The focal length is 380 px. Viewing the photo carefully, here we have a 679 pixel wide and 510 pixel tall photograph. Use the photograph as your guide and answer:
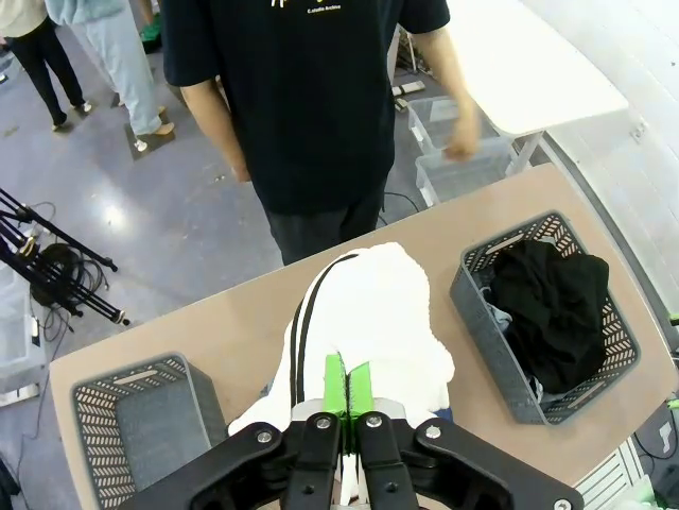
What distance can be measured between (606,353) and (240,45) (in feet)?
2.565

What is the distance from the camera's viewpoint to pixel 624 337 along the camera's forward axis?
498 millimetres

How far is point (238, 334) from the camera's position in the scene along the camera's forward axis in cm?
63.8

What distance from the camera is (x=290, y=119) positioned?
60.5 cm

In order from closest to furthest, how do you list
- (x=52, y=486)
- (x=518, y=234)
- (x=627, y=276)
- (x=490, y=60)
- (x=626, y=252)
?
(x=518, y=234) < (x=627, y=276) < (x=490, y=60) < (x=52, y=486) < (x=626, y=252)

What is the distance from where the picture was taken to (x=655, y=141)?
122.7 cm

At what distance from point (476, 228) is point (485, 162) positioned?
129.5cm

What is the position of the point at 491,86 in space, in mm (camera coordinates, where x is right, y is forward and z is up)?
(413, 907, 458)

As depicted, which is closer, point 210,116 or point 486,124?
point 210,116

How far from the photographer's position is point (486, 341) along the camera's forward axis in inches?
22.37

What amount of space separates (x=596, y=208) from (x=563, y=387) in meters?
1.644

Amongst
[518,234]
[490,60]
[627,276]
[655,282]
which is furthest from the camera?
[655,282]

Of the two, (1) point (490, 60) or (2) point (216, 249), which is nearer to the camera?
(1) point (490, 60)

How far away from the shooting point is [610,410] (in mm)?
544

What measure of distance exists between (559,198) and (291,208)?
0.589 metres

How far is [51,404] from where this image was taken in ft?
4.563

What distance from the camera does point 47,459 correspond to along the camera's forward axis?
1269mm

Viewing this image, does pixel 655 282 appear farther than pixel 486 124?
No

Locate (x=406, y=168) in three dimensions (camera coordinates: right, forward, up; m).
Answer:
(0.343, 1.872, 0.444)

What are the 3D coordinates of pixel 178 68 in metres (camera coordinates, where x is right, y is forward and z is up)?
(-0.244, 0.503, 0.288)

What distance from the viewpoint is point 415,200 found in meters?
1.792

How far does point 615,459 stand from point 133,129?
2.515 m

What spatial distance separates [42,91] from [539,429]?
10.034ft
